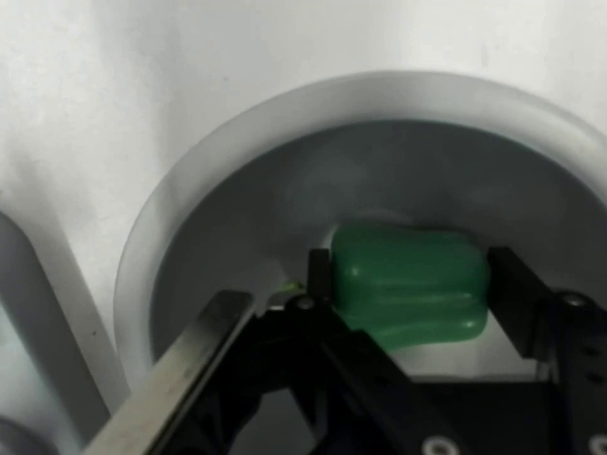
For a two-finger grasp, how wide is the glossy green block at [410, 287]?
4.4 cm
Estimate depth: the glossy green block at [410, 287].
12.8 cm
